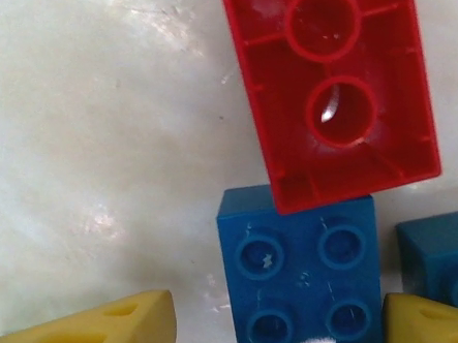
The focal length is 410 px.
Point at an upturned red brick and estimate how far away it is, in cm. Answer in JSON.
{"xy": [323, 57], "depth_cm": 7.1}
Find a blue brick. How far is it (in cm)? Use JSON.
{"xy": [307, 309], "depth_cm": 8.7}
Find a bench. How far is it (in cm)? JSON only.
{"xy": [75, 119], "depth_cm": 9.4}
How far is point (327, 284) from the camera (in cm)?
8.5
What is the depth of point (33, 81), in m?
0.092
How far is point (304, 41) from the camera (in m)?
0.072
